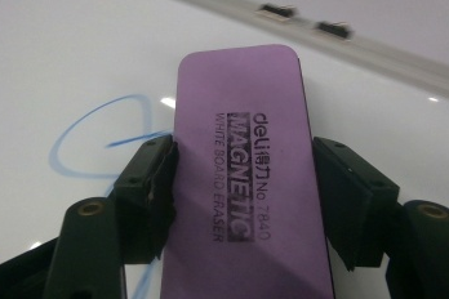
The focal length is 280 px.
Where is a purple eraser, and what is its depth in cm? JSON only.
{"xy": [245, 249], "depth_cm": 7.6}
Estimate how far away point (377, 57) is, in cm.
14.1
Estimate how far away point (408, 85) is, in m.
0.133
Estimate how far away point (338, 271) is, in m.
0.096
